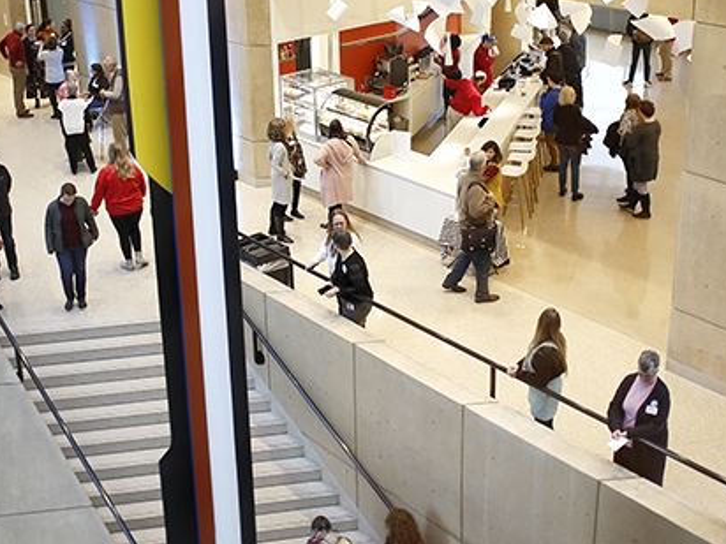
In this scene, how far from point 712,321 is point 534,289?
247 cm

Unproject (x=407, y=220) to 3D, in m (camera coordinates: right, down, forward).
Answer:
(0.53, -0.61, 12.70)

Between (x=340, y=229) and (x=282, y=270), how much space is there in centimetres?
144

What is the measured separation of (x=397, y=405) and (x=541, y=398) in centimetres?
124

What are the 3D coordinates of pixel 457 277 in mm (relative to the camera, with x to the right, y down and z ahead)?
(966, 53, 10987)

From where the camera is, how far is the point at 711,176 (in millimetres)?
8793

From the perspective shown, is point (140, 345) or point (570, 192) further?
point (570, 192)

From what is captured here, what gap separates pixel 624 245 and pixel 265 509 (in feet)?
17.5

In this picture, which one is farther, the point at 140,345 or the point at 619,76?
the point at 619,76

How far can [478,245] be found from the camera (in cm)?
1071

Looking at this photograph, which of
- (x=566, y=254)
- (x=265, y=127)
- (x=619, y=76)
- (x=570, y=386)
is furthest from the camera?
(x=619, y=76)

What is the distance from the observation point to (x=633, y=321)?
411 inches

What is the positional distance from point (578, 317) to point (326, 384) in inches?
107

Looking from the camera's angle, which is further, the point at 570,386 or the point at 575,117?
the point at 575,117

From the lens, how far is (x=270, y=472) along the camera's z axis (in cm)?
987

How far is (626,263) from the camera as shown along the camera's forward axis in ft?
38.8

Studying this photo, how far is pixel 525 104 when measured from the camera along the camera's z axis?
15715 millimetres

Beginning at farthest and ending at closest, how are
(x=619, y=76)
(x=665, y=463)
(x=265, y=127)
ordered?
(x=619, y=76), (x=265, y=127), (x=665, y=463)

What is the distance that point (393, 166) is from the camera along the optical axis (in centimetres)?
1304

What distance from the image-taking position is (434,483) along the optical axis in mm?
8638

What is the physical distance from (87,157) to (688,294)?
8540 millimetres

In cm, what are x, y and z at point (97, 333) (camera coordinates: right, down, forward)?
(-259, 60, 1047)

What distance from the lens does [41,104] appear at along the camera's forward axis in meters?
18.3
